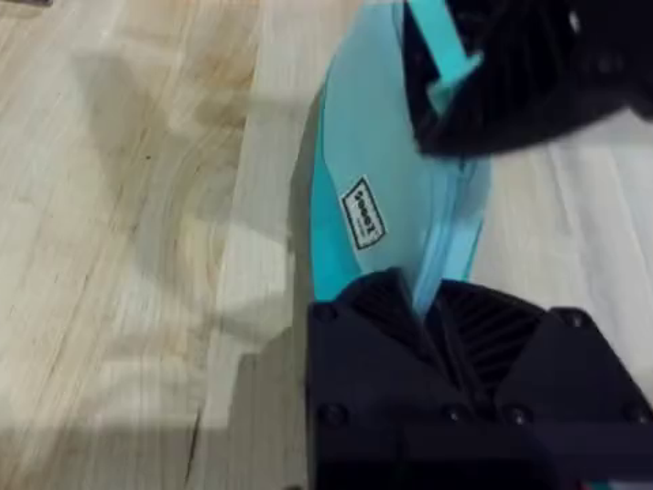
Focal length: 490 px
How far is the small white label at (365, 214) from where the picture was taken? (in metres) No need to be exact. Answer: The camera is 0.21 metres from the small white label at (365, 214).
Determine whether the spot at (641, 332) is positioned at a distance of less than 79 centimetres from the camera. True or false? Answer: true
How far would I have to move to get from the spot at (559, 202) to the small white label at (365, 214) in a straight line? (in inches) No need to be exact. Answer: They're about 8 inches apart.
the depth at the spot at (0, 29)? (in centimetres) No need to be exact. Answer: 29 centimetres from the camera.
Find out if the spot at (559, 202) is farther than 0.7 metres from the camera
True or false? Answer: false
